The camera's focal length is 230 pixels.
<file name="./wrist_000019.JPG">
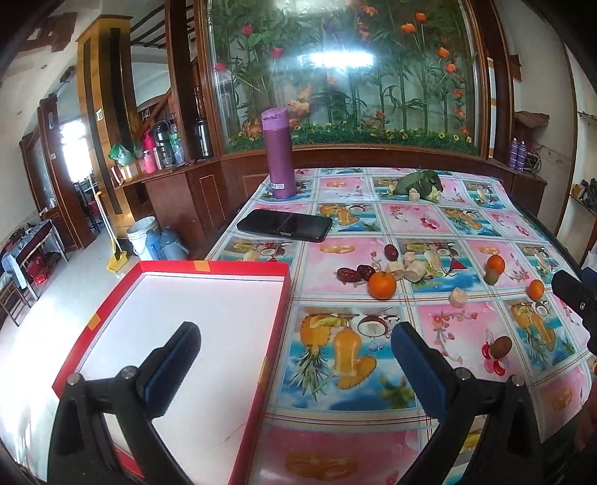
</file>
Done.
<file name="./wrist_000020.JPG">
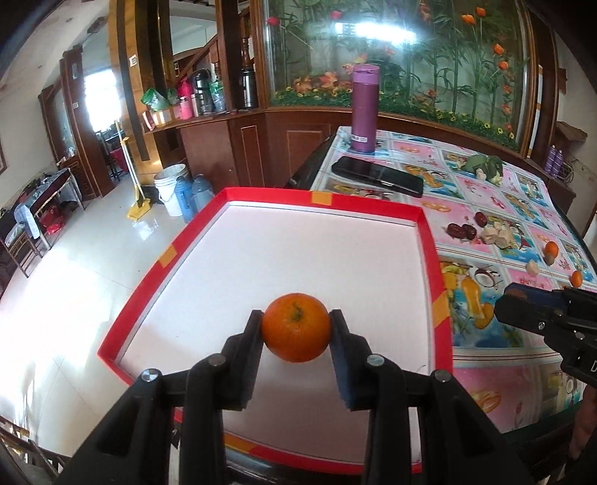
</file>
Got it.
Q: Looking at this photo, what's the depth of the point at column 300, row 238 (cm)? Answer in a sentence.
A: The point at column 300, row 238 sits 25.1 cm from the camera.
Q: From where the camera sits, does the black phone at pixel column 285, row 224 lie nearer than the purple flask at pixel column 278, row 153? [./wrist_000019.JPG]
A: Yes.
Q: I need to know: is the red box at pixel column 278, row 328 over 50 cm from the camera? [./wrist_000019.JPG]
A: No.
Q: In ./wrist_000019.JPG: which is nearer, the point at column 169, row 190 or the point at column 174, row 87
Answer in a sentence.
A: For the point at column 169, row 190 versus the point at column 174, row 87, closer to the camera is the point at column 174, row 87.
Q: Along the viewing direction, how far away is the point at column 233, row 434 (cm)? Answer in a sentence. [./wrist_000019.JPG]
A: Judging by eye, the point at column 233, row 434 is 15.5 cm from the camera.
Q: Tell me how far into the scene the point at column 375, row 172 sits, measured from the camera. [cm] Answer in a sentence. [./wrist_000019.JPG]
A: From where the picture was taken, the point at column 375, row 172 is about 56.7 cm away.
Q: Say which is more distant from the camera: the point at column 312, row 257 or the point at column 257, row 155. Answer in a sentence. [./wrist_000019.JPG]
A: When the point at column 312, row 257 and the point at column 257, row 155 are compared by camera distance, the farther is the point at column 257, row 155.
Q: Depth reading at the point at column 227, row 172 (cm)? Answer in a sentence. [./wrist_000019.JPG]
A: The z-distance from the camera to the point at column 227, row 172 is 144.2 cm.
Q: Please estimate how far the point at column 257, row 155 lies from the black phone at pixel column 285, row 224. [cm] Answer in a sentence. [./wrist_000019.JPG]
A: The real-world distance between the point at column 257, row 155 and the black phone at pixel column 285, row 224 is approximately 112.2 cm.
